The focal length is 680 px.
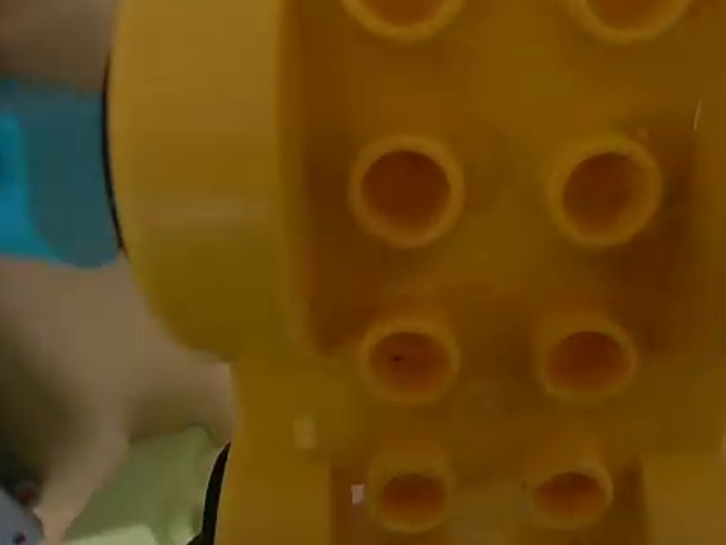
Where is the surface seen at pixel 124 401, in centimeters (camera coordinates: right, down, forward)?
(-5.2, 2.8, 15.5)

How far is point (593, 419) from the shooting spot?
0.066m

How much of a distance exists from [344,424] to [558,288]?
26 millimetres

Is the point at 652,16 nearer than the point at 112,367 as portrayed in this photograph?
Yes

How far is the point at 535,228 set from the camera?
6.0cm

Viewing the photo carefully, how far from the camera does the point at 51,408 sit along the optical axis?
0.518ft

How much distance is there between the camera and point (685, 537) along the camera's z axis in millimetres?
64

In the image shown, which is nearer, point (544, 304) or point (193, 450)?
point (544, 304)

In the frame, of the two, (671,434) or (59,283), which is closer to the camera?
(671,434)

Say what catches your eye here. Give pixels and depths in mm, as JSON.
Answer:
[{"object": "pale green block", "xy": [141, 518], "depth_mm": 127}]

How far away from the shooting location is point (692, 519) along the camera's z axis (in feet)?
0.212

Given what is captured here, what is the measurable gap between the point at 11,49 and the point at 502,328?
0.360 feet

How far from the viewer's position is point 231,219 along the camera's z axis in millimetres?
54

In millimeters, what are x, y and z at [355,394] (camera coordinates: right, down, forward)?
(-1, 12, 68)

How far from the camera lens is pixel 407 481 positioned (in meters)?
0.070

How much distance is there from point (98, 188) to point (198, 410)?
0.178 ft

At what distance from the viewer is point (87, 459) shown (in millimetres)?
162

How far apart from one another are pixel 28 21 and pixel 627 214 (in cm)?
11.4
